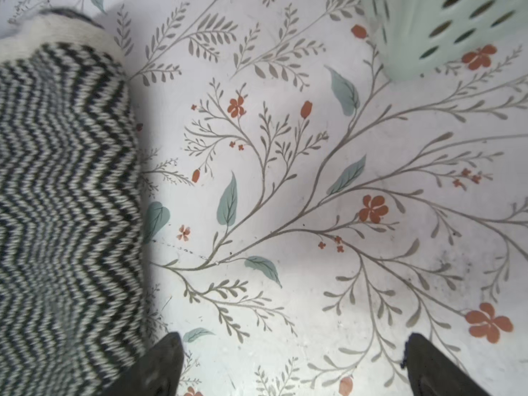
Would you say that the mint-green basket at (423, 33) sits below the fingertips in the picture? no
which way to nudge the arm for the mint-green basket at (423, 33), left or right right
